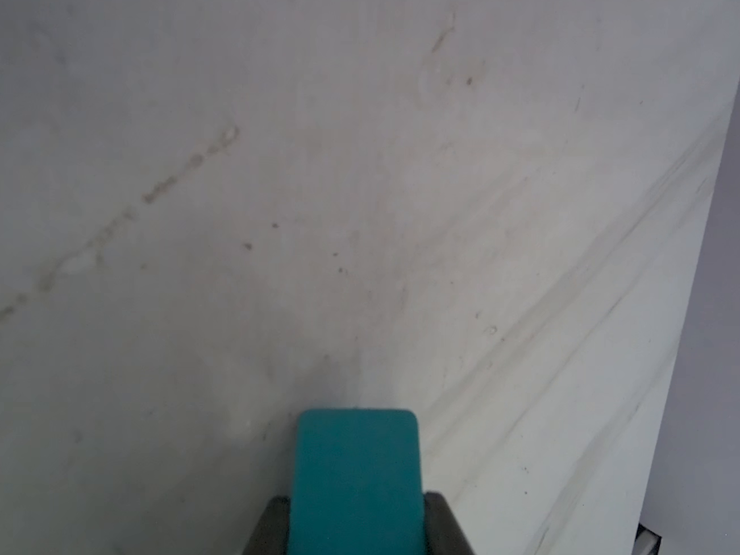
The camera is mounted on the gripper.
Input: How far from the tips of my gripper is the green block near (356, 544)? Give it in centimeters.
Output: around 1.8 cm
